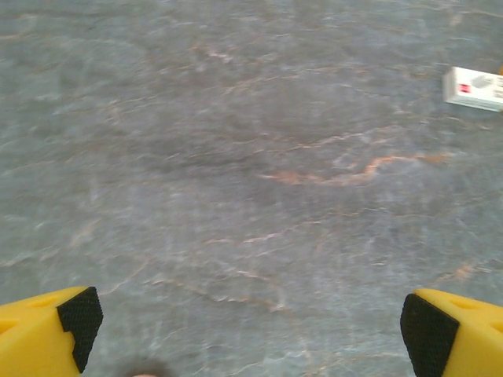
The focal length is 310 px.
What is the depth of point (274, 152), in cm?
26.4
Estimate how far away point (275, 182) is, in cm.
25.7
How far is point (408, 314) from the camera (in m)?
0.089
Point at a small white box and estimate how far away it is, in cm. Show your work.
Pixel: (473, 88)
Edges: (470, 107), (477, 70)
Span in pixels = sqrt((477 - 470)^2 + (107 - 70)^2) = 38 px
True span ≈ 3.4 cm
Depth = focal length * true span / span in pixels = 310 * 3.4 / 38 = 27.7 cm
